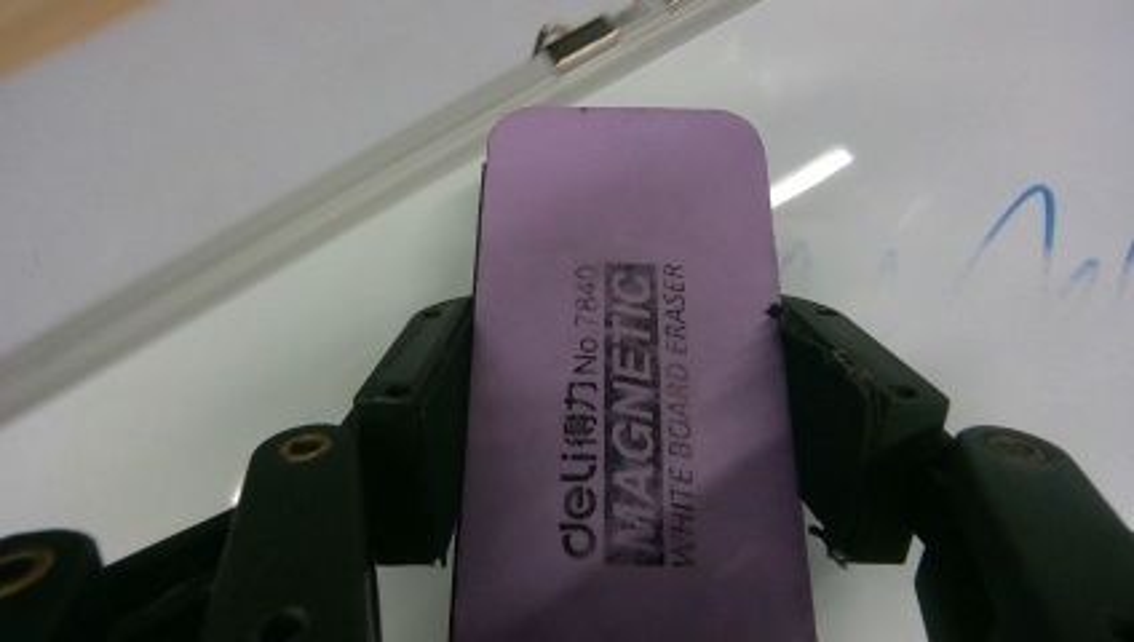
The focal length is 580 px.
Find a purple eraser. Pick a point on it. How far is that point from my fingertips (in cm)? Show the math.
Where the fingertips would meet: pixel (616, 360), depth ≈ 11.4 cm
Purple eraser: pixel (632, 514), depth ≈ 7.6 cm
Forward = object depth - fingertip depth = 7.6 - 11.4 = -3.8 cm
Right of the fingertips ≈ -0.1 cm
Down from the fingertips ≈ 1.8 cm
Straight-line distance = sqrt(forward^2 + right^2 + down^2) = sqrt((-3.8)^2 + (-0.1)^2 + 1.8^2) = 4.2 cm
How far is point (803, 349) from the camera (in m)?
0.079
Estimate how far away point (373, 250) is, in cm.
13.9
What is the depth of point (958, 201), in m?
0.124
